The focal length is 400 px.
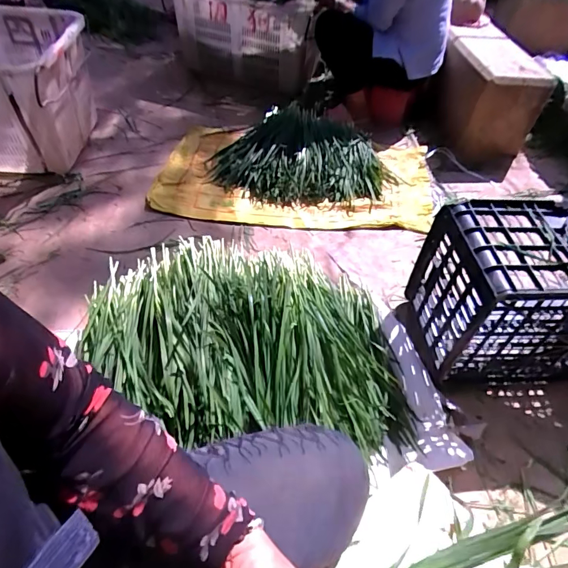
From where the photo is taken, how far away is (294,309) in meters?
0.79

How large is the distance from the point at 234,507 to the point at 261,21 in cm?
150.5

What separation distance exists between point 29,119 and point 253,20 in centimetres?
76.5

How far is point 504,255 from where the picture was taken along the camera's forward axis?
28.84 inches

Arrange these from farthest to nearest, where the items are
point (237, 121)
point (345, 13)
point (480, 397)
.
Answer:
point (237, 121) > point (345, 13) > point (480, 397)

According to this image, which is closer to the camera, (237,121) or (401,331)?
(401,331)

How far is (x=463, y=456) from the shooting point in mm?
764

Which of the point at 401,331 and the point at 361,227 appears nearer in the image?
the point at 401,331

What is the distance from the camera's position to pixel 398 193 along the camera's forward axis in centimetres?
138.1

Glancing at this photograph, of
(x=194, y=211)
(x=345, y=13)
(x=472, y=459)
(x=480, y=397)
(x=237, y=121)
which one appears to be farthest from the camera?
(x=237, y=121)

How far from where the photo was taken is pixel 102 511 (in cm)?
32.3

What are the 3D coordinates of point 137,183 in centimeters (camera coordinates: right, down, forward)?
(-46.9, -32.4, 127.7)

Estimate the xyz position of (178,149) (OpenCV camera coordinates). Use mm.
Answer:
(-373, -476, 1409)

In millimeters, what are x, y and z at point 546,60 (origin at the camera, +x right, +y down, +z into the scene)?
(1418, -1204, 2148)

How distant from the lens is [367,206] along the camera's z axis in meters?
1.30

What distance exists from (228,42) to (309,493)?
1504 millimetres

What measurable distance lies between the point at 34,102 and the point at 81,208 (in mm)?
292

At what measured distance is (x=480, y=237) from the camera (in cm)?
75.1

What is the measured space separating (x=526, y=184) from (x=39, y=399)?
166.8 centimetres

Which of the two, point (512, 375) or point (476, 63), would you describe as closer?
point (512, 375)

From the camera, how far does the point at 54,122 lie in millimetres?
1116

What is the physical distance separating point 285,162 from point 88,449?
112.1cm

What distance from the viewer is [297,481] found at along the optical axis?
0.45 m
